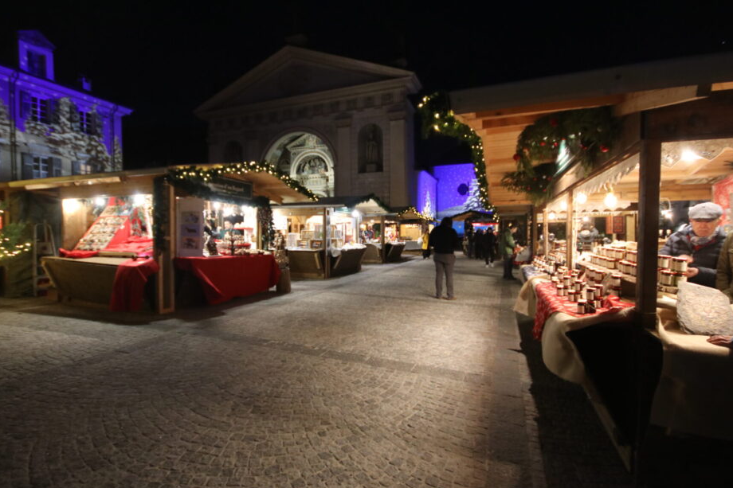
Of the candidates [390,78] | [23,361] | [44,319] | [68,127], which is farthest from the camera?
[390,78]

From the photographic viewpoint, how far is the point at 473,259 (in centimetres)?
2241

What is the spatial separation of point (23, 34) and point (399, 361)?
29.6 m

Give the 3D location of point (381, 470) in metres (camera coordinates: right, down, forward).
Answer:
(0.09, 1.47, 2.34)

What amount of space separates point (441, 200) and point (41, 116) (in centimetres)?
3396

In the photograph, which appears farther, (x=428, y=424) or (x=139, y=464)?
(x=428, y=424)

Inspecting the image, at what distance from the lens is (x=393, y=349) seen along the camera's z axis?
4.90 m

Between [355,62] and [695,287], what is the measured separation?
1227 inches

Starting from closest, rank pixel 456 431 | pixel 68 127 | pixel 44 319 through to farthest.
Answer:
1. pixel 456 431
2. pixel 44 319
3. pixel 68 127

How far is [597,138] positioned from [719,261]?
201 centimetres

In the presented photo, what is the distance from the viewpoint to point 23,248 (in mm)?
8223

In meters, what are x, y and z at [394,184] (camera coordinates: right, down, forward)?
(2.18, -4.74, 28.89)

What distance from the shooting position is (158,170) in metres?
7.06

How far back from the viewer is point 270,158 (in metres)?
32.6

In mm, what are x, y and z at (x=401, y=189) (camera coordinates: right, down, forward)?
(2727, -4326, 28657)

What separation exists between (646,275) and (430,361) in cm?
258

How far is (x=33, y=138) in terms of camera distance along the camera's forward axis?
815 inches

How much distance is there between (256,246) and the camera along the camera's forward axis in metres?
10.1

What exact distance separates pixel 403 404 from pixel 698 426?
199 centimetres

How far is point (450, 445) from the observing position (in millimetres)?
2658

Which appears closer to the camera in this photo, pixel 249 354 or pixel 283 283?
pixel 249 354

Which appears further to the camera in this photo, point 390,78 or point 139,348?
point 390,78

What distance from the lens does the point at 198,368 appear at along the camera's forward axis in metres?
4.04
